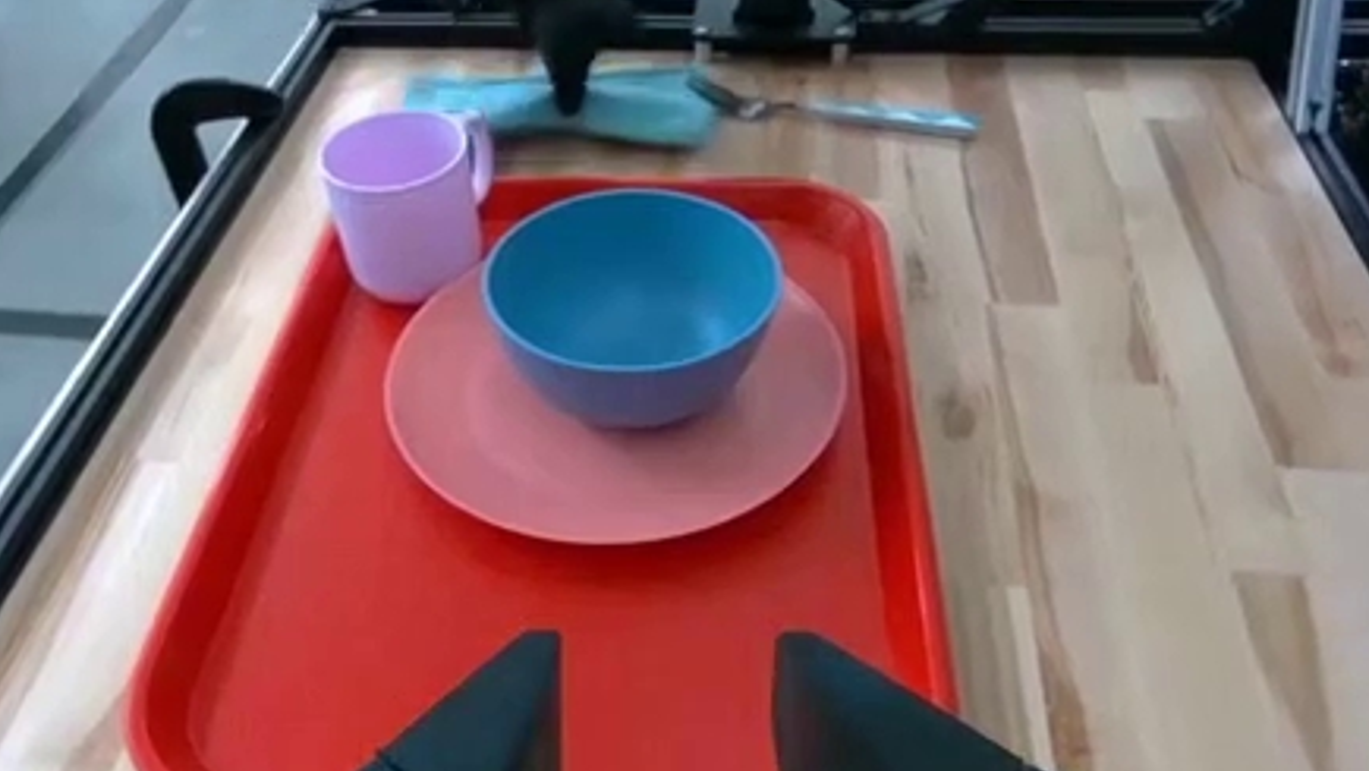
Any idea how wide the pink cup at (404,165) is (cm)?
Roughly 8.2 centimeters

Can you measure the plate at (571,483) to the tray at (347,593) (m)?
Roughly 0.123 meters

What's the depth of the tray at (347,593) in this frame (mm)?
Roughly 491 millimeters

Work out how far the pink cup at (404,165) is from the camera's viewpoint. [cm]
Roughly 61.1 centimeters

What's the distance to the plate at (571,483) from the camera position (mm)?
Roughly 521 millimeters

